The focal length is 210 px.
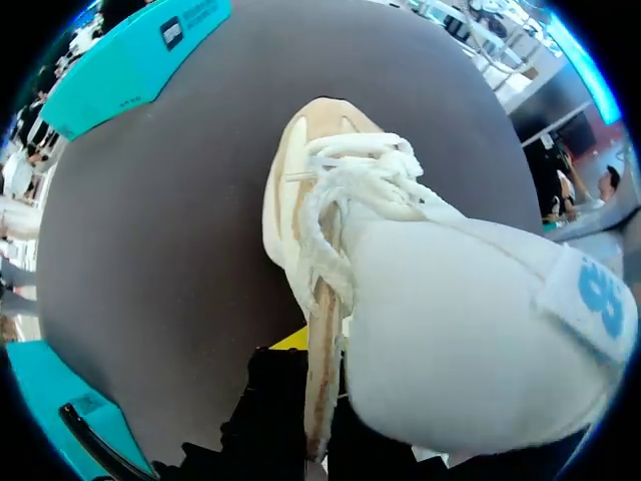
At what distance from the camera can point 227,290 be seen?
6.13 inches

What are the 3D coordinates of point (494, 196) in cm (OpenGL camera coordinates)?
(23.0, 6.4, -20.1)

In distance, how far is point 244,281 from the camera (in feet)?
0.519

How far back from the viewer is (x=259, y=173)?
0.568ft

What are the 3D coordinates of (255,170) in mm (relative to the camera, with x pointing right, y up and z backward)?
(-55, 66, -173)

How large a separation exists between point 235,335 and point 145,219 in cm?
14.1

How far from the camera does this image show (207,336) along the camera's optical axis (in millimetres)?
147

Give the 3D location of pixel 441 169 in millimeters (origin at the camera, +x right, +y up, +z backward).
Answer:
(135, 83, -194)

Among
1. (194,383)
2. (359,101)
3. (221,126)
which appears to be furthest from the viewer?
(359,101)

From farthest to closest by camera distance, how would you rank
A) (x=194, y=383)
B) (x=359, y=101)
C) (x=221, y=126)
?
(x=359, y=101) → (x=221, y=126) → (x=194, y=383)

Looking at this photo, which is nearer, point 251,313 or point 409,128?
point 251,313

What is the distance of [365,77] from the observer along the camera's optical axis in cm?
20.8

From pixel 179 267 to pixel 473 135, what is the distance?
1.283ft

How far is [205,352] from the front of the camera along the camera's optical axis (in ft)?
0.475

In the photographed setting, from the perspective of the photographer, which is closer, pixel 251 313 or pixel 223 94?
pixel 251 313

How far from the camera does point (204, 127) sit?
176 millimetres

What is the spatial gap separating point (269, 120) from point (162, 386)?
289 millimetres

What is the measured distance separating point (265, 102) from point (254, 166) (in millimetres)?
86

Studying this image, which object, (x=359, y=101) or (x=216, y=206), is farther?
(x=359, y=101)

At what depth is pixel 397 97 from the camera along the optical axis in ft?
0.678

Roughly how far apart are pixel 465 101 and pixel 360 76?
0.196 m

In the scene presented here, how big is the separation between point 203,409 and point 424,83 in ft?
1.613

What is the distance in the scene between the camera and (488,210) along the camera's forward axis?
195mm
